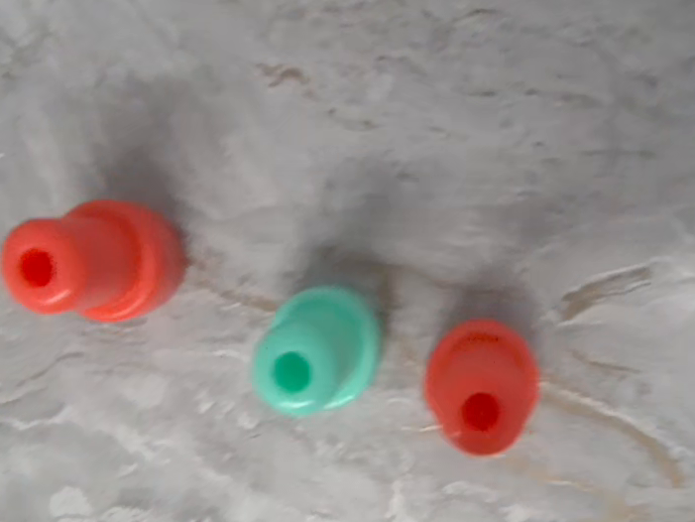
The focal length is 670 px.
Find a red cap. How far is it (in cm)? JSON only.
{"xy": [99, 262], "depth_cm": 13.7}
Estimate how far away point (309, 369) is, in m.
0.133
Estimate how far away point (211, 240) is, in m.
0.166
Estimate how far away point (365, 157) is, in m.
0.161
